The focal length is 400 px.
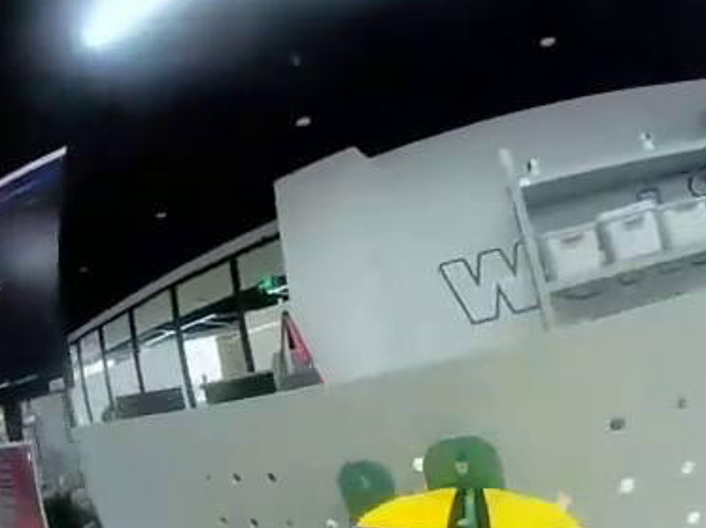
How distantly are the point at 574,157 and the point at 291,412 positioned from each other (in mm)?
2796

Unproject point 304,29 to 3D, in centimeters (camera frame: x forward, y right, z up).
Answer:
(189.3, -34.1, 125.8)

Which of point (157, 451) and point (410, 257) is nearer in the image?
point (157, 451)

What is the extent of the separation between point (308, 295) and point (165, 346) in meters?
2.789

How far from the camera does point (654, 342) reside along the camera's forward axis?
107mm

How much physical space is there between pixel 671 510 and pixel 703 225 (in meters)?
2.210

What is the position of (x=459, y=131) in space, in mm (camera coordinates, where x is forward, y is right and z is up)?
(2749, 736, 992)

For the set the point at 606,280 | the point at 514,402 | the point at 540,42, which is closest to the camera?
the point at 514,402

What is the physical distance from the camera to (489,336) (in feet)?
7.953

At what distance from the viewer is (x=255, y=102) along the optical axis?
7.785 ft

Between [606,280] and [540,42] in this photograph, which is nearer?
[606,280]

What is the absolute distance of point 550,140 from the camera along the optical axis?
246.0 cm

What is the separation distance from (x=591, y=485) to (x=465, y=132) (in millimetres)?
2908

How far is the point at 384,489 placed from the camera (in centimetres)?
14.4

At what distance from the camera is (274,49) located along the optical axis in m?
1.997

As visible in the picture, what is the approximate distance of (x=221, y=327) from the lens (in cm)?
413.5

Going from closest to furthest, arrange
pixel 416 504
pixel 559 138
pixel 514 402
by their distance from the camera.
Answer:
1. pixel 416 504
2. pixel 514 402
3. pixel 559 138

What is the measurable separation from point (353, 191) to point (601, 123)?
186.4 centimetres

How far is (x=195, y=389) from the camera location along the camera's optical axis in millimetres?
4147

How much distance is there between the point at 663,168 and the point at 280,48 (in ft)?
7.754

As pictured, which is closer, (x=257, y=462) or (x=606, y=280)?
(x=257, y=462)

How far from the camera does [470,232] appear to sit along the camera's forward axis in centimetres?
258.3

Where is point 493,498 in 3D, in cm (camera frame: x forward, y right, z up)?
(9.3, 3.6, -6.6)
